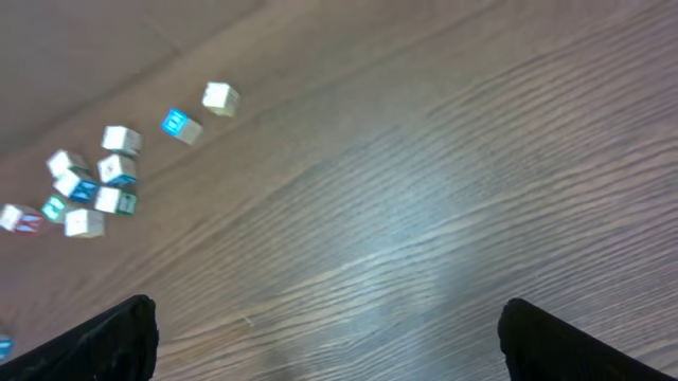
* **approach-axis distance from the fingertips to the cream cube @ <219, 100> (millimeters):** 361
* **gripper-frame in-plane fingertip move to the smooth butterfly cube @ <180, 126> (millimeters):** left: 199; down: 36
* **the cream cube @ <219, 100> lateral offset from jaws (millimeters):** left: 147
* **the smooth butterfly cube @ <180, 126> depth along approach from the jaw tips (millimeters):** 353
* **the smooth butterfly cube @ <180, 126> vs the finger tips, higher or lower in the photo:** higher
